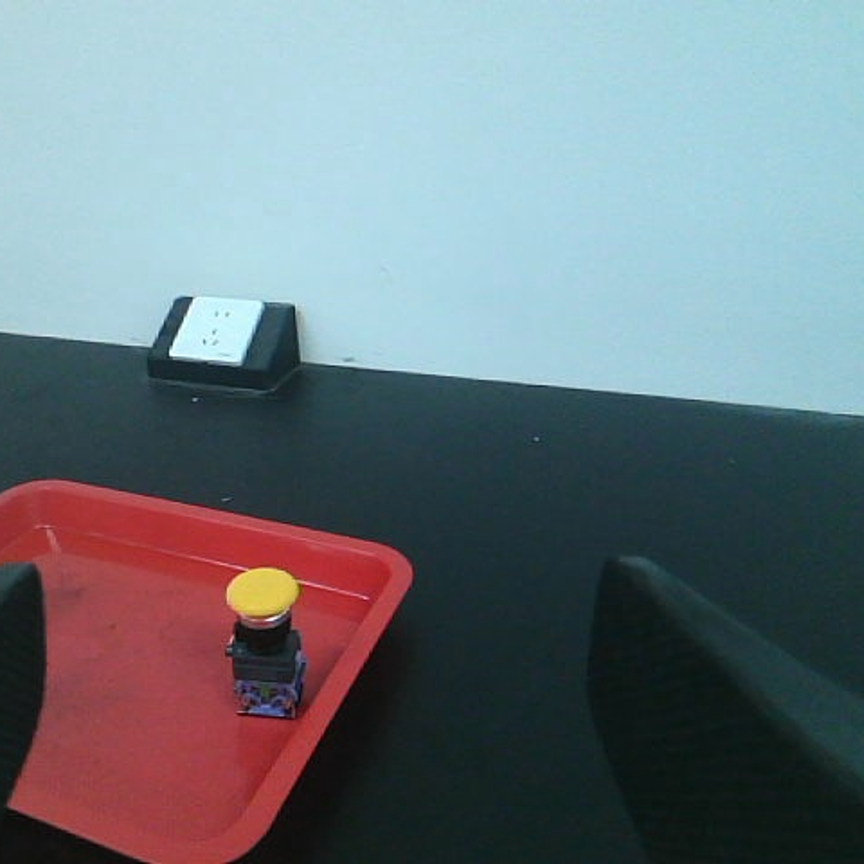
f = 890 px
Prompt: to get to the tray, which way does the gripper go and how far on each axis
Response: 3.4 in left, then 10.6 in down, then 10.5 in forward

